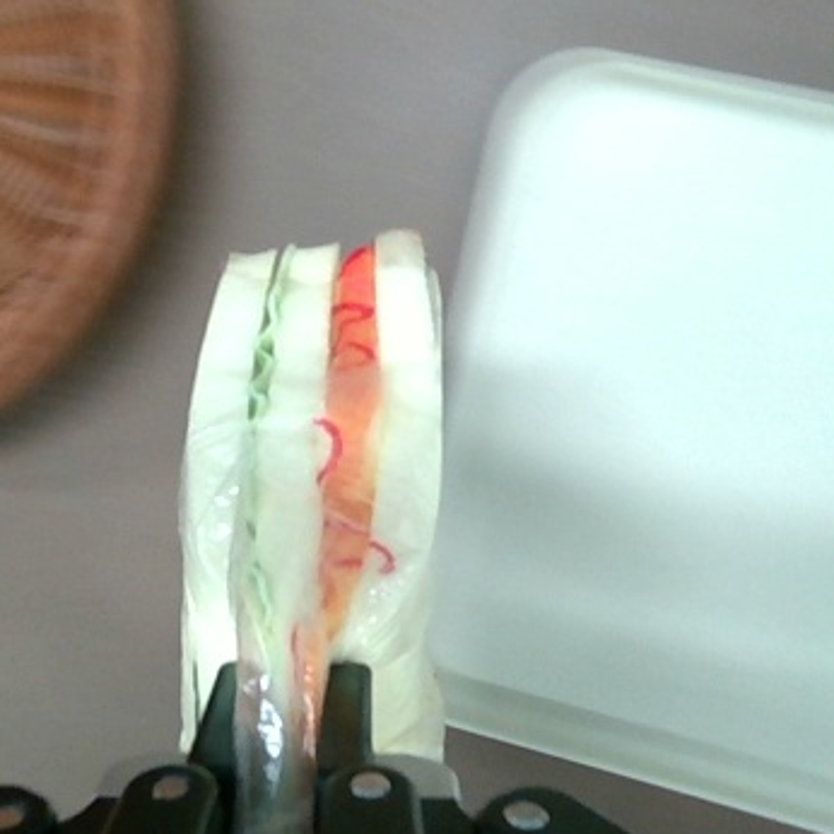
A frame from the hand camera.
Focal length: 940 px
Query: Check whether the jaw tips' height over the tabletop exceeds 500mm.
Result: no
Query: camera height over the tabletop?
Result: 369mm
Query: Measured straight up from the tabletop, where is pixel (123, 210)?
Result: 54mm
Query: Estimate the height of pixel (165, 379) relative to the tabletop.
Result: 0mm
